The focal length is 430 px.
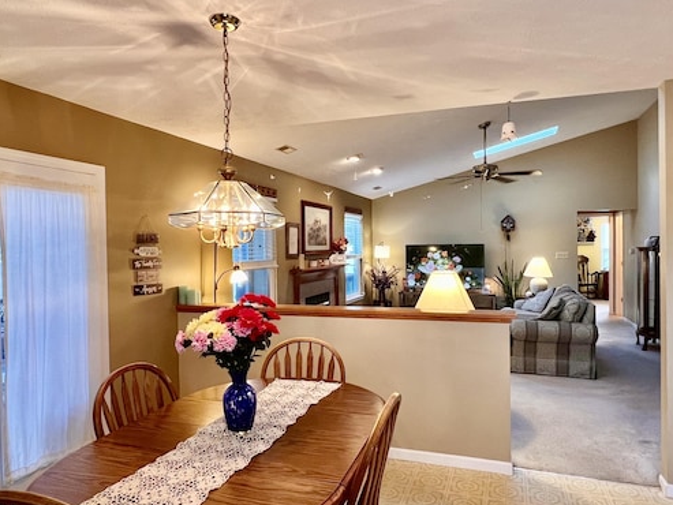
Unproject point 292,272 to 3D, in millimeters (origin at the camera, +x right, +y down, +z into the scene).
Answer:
(-546, 249, 5497)

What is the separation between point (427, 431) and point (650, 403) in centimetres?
248

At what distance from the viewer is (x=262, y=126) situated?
342cm

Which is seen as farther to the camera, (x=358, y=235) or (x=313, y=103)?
(x=358, y=235)

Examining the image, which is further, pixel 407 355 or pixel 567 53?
pixel 407 355

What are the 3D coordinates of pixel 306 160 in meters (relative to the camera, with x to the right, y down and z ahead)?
(-0.35, -1.09, 5.11)

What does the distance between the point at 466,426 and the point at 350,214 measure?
5351 millimetres

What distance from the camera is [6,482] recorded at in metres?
2.33

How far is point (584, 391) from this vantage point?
426 centimetres

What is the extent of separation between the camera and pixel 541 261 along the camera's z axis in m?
7.19

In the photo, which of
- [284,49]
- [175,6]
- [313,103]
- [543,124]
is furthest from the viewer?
[543,124]

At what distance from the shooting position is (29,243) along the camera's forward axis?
7.97 ft

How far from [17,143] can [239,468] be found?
2156 mm

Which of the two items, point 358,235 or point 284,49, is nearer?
point 284,49

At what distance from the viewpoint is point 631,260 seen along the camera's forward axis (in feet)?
24.7

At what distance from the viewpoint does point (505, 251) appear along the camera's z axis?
8397mm

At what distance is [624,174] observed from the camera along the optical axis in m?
7.54

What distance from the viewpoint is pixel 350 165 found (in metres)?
5.80

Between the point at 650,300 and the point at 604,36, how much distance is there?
504 cm

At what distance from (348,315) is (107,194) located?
1.84 m

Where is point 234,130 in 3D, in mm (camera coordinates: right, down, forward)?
(-852, -1023, 3642)

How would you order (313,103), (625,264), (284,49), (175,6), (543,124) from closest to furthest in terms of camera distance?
(175,6) → (284,49) → (313,103) → (543,124) → (625,264)

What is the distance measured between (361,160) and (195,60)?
359cm
